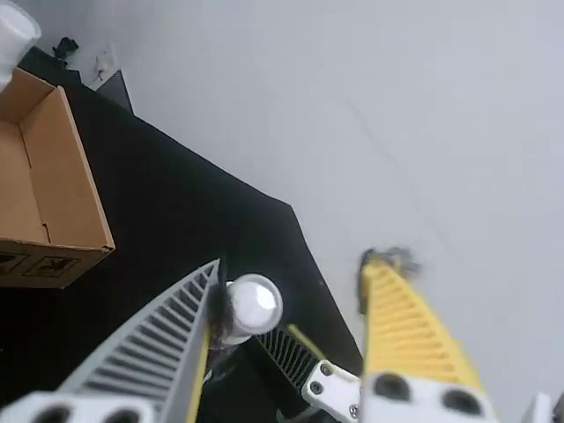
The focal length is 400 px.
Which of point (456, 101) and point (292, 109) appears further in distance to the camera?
point (292, 109)

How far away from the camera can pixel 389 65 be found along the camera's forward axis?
798 millimetres

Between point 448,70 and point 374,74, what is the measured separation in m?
0.142

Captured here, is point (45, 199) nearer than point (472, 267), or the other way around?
point (45, 199)

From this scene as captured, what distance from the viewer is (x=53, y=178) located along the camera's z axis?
0.304 meters

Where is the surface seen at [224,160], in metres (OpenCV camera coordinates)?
(-0.122, -0.116, 1.010)

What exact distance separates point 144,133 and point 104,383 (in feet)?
1.608

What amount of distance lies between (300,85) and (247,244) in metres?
0.477

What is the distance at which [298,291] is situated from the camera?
625 mm

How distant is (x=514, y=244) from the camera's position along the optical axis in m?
0.638

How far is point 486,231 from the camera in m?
0.662

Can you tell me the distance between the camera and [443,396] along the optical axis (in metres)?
0.074

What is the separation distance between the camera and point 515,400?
600 millimetres

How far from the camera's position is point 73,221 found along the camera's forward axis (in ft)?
0.922

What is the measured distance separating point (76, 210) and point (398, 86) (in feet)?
2.202

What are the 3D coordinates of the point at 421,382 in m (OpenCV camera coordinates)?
(0.028, 0.033, 0.076)

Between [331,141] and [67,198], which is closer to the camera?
[67,198]

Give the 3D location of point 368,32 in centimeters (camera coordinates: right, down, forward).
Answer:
(20.0, -36.2, 83.4)

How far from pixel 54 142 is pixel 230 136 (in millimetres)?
713

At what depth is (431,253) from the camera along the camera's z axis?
0.697 metres

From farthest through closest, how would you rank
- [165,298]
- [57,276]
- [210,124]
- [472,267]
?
1. [210,124]
2. [472,267]
3. [57,276]
4. [165,298]

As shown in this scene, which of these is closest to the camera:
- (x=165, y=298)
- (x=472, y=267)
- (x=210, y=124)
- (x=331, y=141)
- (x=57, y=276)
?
(x=165, y=298)

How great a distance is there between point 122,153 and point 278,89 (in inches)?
22.15
